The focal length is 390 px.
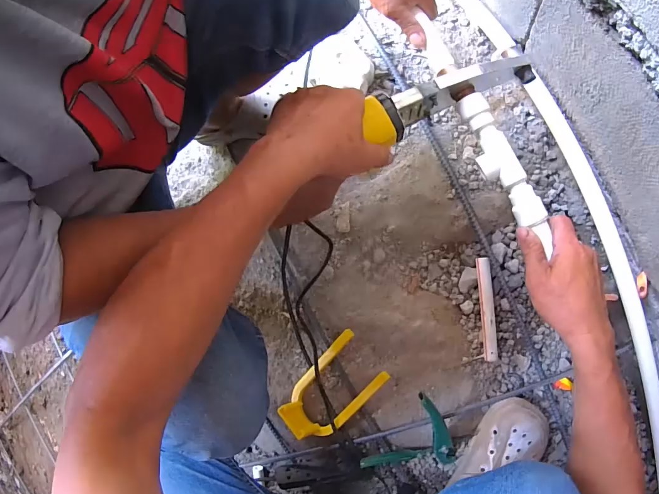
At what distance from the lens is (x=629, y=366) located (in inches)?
18.70

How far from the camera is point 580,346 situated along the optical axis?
0.943ft

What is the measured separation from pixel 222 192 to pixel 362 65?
1.250ft

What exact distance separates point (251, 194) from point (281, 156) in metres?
0.035

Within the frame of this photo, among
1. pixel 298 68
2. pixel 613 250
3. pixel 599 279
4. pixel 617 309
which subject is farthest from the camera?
pixel 298 68

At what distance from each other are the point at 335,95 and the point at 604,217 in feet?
1.165

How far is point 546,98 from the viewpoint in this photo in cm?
41.8

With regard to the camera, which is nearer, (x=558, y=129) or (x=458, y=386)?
(x=558, y=129)

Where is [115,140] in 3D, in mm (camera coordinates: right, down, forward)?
(-176, -90, 274)

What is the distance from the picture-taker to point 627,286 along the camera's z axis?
38.3 centimetres

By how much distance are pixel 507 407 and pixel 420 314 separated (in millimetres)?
195

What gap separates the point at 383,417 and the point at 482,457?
17.2cm

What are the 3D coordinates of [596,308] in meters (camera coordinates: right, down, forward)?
(0.244, 0.052, 0.292)

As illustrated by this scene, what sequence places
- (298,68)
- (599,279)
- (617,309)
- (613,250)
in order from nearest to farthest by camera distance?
(599,279) < (613,250) < (617,309) < (298,68)

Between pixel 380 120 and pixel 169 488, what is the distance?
460mm

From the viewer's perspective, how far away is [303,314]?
59.7 centimetres

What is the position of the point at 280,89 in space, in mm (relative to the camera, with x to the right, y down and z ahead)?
(-82, -247, 570)

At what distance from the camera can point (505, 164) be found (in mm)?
360

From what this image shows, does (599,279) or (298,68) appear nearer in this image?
(599,279)

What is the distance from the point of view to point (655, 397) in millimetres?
360

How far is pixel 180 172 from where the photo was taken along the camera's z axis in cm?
68.5

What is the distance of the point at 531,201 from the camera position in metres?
0.356
